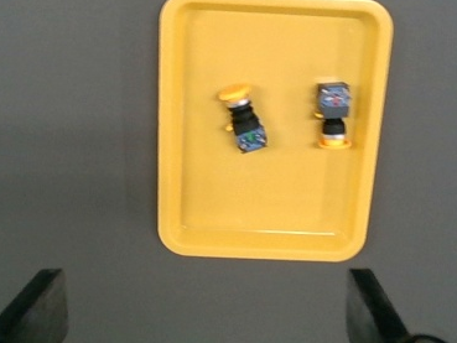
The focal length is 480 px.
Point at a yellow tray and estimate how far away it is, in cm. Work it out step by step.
Location: (292, 198)
Opposite edges: (160, 120), (379, 132)
Size in pixels = √((379 - 160)² + (132 - 120)²) = 219 px
Physical size ≈ 26.6 cm
Depth = focal length × physical size / size in pixels = 480 × 26.6 / 219 = 58.3 cm
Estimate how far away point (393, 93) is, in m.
0.595
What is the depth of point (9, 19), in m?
0.574
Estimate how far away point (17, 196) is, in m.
0.631
